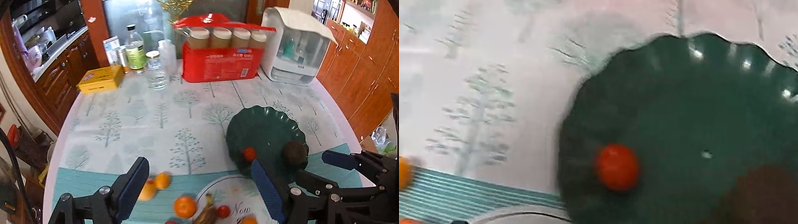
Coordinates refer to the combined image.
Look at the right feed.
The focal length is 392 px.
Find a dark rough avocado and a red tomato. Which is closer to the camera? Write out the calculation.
Dark rough avocado: pixel (766, 210), depth: about 23.7 cm
Red tomato: pixel (617, 166), depth: about 29.9 cm
Depths: 23.7 < 29.9
Closer to the camera: dark rough avocado
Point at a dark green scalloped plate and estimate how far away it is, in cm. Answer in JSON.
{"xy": [705, 101], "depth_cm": 34.1}
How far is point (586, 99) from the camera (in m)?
0.341
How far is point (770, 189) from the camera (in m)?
0.243
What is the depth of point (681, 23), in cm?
40.4
